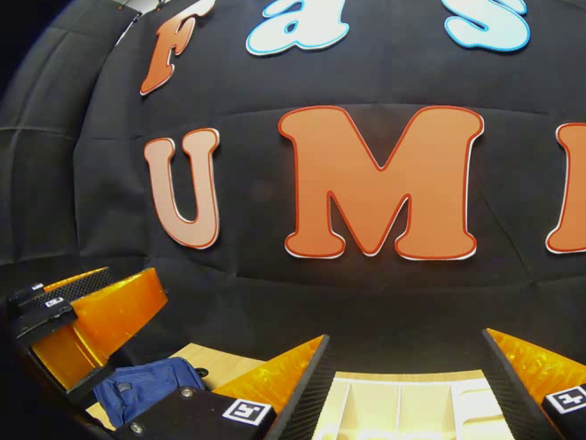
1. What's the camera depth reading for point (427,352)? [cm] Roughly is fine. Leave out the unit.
54
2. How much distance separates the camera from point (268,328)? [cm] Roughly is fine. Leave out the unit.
66
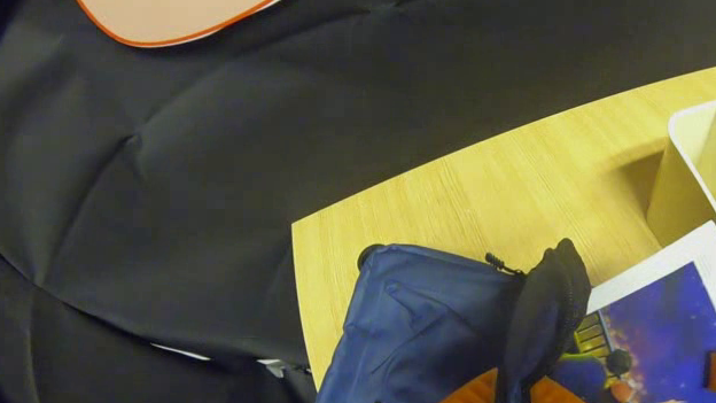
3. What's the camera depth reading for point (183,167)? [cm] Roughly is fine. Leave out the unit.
49
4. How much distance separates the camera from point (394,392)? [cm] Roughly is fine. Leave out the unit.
34
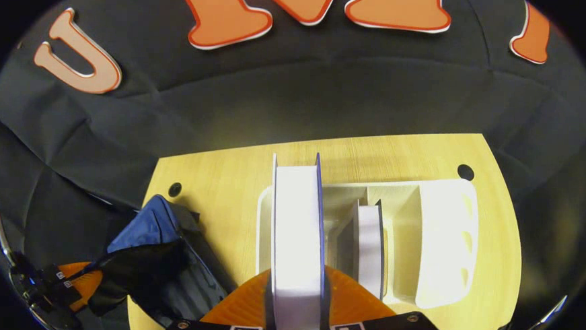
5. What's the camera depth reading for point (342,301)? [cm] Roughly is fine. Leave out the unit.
9
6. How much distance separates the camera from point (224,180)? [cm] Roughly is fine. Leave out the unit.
57
